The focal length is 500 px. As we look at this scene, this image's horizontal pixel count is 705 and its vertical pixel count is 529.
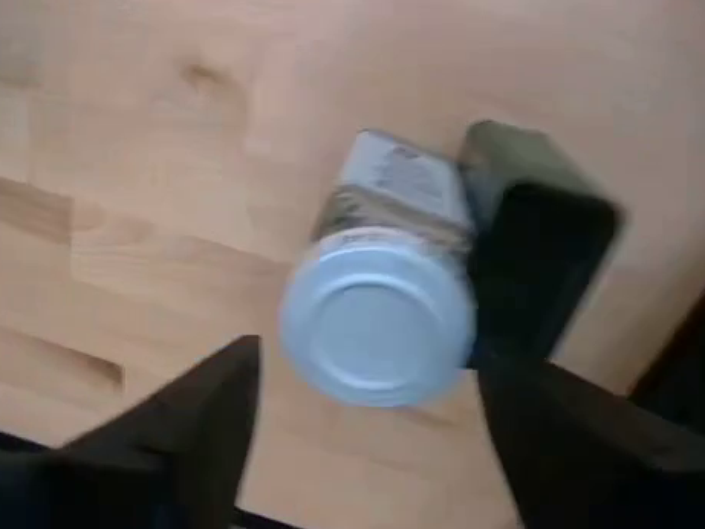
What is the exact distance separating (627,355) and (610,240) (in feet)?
0.441

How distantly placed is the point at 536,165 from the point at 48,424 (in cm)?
32.5

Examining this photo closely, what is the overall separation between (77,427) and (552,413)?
0.316m

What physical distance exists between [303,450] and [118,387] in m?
0.116

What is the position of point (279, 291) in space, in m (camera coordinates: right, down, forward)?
(-0.036, 0.013, 0.240)

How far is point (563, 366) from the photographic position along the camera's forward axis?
0.242 meters

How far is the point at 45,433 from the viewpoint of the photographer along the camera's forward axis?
309 mm

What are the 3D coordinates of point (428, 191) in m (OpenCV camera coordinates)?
(0.023, -0.022, 0.152)

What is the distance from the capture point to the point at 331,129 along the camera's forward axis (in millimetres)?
203

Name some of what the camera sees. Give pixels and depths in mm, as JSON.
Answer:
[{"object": "dark grey tin", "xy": [526, 220], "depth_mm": 126}, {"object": "white-lidded jar", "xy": [376, 327], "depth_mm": 116}]

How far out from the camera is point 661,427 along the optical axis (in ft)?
0.224

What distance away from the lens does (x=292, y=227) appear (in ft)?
0.736

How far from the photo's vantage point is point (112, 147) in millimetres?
216

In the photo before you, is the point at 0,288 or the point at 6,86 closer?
the point at 6,86

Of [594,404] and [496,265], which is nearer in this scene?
[594,404]

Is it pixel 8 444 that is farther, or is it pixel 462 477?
pixel 8 444

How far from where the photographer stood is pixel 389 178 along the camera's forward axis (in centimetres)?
15.5

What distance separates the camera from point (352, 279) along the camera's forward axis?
0.368ft
